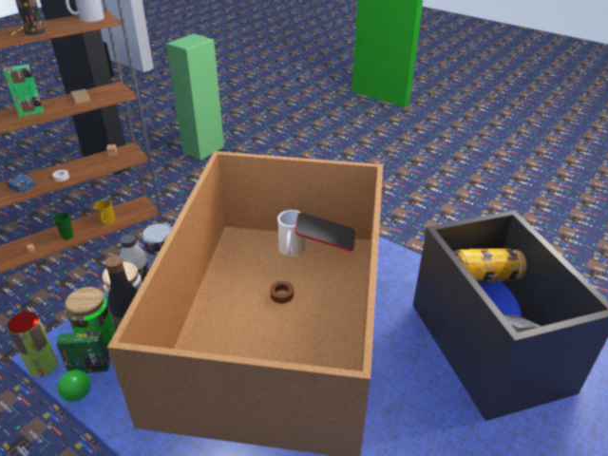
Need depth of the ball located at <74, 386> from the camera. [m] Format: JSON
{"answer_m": 0.983}
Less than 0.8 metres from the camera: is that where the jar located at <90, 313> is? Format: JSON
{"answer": false}
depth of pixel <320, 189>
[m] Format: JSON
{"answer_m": 1.315}
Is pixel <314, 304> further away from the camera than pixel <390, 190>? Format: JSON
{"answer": false}
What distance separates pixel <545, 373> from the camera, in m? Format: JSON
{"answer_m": 0.945}
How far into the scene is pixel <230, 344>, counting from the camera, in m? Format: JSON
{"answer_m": 1.119}
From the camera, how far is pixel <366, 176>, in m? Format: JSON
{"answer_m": 1.274}
